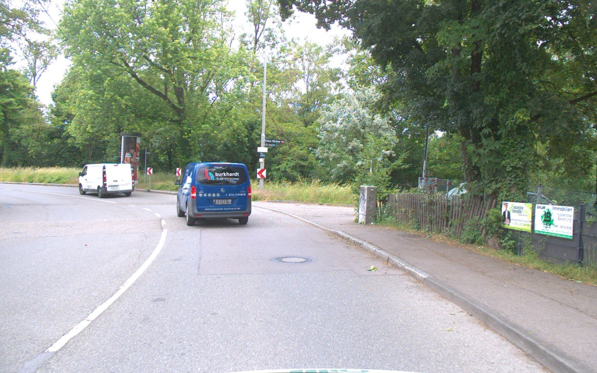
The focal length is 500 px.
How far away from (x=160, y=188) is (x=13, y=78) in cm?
3233

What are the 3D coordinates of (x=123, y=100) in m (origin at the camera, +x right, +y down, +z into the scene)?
(-11.72, -5.12, 32.70)

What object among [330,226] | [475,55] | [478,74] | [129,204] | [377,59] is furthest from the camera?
[129,204]

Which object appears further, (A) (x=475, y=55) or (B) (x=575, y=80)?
(B) (x=575, y=80)

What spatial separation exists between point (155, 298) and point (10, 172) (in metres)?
51.0

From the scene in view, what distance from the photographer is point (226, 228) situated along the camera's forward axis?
1416cm

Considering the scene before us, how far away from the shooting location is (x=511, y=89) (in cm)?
1001

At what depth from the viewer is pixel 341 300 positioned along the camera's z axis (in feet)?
20.1

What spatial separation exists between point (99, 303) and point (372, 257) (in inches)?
190

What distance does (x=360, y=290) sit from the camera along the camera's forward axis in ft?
21.6

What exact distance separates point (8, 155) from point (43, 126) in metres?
5.68

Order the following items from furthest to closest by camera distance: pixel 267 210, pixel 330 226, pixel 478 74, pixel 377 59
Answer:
pixel 267 210
pixel 330 226
pixel 377 59
pixel 478 74

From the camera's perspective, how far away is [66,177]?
44.4 m

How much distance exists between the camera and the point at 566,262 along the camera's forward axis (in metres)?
7.89

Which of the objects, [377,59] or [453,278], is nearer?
[453,278]

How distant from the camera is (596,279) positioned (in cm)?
699

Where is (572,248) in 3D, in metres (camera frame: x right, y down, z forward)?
(4.35, 1.01, 8.13)

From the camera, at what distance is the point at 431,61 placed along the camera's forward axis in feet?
37.6

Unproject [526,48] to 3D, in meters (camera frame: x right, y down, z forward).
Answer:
(4.45, -2.56, 9.99)

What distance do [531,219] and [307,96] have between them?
36.4m

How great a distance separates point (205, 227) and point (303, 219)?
150 inches

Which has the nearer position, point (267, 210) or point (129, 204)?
point (267, 210)

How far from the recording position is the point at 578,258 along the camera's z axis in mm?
7856
